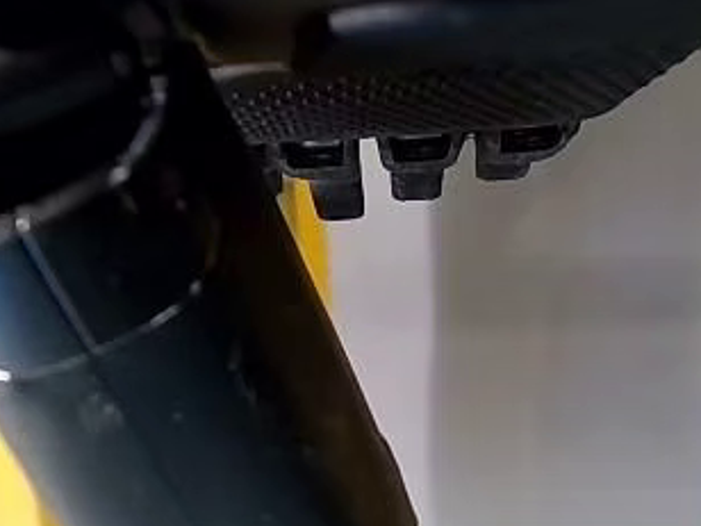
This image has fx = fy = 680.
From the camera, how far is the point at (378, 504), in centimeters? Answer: 6.5 centimeters
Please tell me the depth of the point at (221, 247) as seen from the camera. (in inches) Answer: 2.2 inches
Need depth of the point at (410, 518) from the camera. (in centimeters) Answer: 7.2 centimeters
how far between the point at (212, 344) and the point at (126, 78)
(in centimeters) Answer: 2.1 centimeters
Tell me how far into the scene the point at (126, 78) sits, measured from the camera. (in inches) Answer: 2.1 inches
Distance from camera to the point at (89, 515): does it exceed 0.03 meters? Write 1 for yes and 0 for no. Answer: 1
